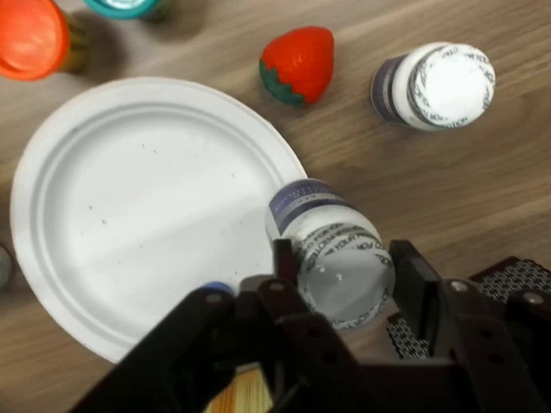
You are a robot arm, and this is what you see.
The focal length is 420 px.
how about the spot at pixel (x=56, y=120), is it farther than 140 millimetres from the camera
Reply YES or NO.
YES.
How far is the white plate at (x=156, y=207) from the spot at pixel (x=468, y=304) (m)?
0.24
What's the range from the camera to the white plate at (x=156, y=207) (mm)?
310
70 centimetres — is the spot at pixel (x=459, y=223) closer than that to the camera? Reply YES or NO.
YES.
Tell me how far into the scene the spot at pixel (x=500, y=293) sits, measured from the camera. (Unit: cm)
29
